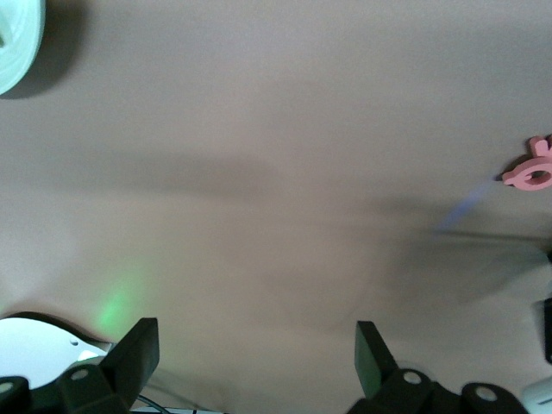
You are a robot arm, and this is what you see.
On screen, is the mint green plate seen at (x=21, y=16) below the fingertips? no
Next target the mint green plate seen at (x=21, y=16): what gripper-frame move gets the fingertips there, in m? left: 0.163 m, up: 0.187 m, forward: 0.077 m
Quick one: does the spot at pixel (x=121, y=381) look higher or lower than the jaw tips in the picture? lower
